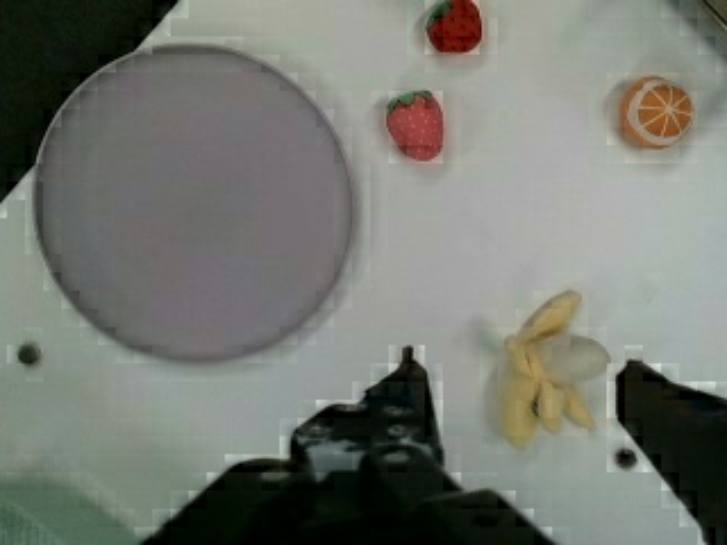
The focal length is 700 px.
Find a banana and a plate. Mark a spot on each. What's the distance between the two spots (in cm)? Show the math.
Banana: pixel (546, 369), depth ≈ 57.9 cm
Plate: pixel (194, 205), depth ≈ 56.7 cm
Offset in the image plane ≈ 31.7 cm
Depth offset = 57.9 − 56.7 = 1.2 cm
Total distance = √(offset in the image plane² + depth offset²) = √(31.7² + 1.2²) = 31.7 cm
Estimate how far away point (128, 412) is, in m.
0.58
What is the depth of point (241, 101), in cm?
56.8
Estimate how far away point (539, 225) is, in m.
0.59
